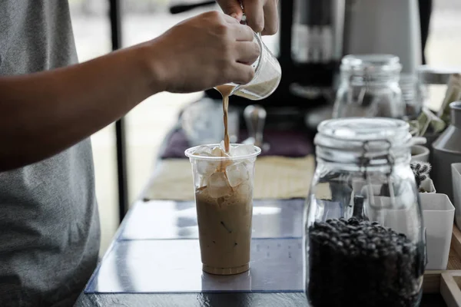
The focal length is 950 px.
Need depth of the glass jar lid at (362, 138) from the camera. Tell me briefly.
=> 932 mm from the camera.
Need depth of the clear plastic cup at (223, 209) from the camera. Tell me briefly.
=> 1099 mm from the camera.
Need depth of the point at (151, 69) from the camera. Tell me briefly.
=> 957 mm from the camera.
